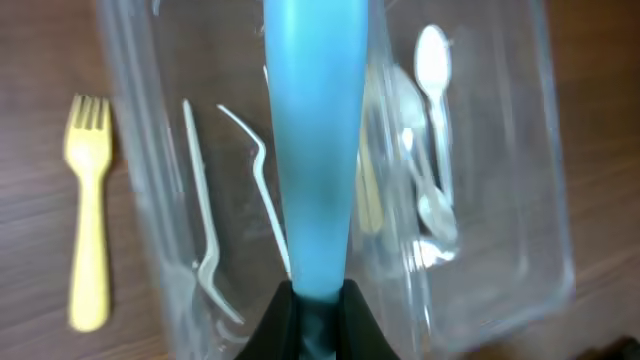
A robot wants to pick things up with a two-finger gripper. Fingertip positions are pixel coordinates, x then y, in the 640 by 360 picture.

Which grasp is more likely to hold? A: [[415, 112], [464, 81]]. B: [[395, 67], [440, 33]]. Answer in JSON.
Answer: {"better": "B", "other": "slips"}

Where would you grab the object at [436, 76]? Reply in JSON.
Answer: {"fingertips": [[401, 72], [451, 63]]}

